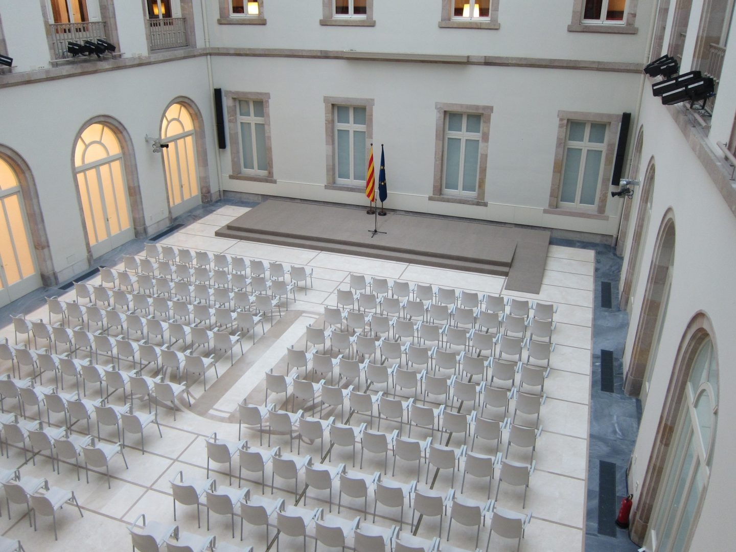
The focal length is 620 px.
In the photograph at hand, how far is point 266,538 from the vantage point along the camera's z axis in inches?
286

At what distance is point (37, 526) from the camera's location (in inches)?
295

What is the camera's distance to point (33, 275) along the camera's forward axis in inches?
536

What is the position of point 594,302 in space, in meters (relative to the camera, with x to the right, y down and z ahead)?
(4.82, 0.56, 13.16)

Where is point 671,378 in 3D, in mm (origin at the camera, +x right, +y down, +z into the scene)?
(3281, 1114, 6688)

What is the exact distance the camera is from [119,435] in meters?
8.93

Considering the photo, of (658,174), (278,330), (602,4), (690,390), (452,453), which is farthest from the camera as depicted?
(602,4)

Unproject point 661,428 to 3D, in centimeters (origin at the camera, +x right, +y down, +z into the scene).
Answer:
(321, 167, 676)

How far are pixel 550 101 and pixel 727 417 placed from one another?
12367mm

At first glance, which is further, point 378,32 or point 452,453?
point 378,32

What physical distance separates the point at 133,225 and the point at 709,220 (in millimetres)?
14152

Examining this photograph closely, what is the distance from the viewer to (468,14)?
15.8m

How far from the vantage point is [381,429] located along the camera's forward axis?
9.12 metres

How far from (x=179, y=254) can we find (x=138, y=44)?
5689 millimetres

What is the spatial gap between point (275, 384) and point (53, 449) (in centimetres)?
319

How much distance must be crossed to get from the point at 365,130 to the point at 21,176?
8.85m

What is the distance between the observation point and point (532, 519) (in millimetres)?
7605

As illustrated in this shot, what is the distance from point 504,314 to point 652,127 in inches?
172

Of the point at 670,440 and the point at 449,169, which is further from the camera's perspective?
the point at 449,169

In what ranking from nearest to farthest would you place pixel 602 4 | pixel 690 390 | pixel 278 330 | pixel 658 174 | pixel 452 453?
1. pixel 690 390
2. pixel 452 453
3. pixel 658 174
4. pixel 278 330
5. pixel 602 4

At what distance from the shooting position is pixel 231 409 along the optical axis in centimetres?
968

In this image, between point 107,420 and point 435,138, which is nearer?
point 107,420

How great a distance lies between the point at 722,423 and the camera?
4.76m
